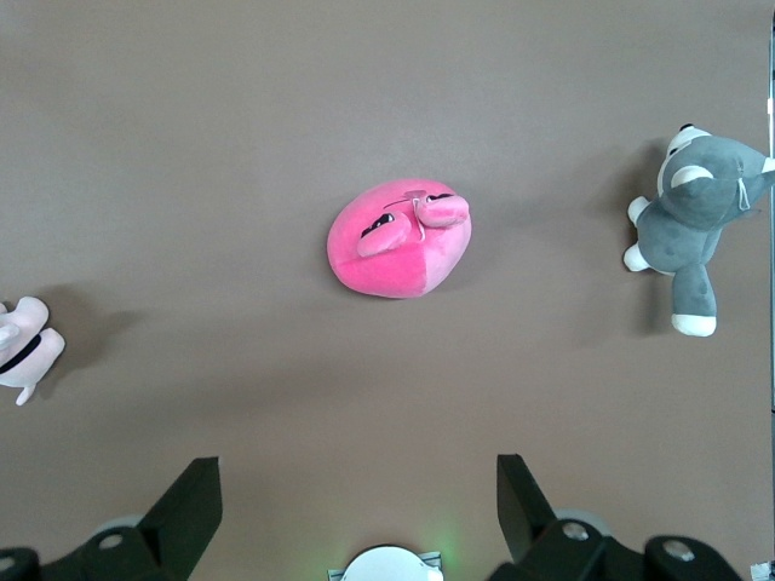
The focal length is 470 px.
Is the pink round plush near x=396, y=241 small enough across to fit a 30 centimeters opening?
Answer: Yep.
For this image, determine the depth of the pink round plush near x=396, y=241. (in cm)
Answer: 50.8 centimeters.
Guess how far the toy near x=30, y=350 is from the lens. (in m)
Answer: About 0.616 meters from the camera.
